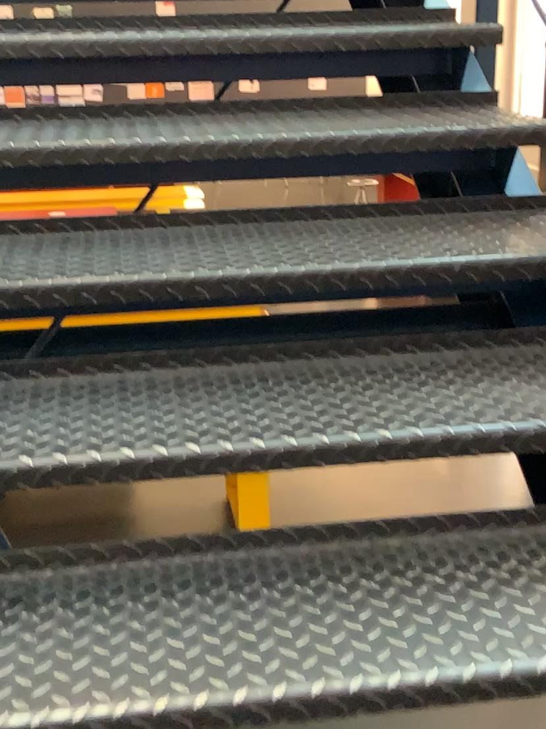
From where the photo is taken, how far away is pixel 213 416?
1.52 m

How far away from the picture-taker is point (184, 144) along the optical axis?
2.02 meters

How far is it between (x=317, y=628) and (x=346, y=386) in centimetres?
41

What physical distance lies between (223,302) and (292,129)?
440mm

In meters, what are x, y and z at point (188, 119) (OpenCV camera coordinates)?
(-0.16, -0.48, 2.04)

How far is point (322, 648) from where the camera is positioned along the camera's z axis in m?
1.27

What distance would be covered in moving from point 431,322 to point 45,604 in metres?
0.84

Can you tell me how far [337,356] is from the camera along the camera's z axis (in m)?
1.72

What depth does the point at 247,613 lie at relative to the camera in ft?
4.40

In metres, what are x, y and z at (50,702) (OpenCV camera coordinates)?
(-0.24, 0.37, 1.17)

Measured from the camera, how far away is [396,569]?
1.42 metres

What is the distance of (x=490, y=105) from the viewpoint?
7.30ft

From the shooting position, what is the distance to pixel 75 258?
1703mm

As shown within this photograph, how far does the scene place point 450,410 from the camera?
1.50 m

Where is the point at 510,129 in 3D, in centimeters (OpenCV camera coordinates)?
(46, -45, 202)
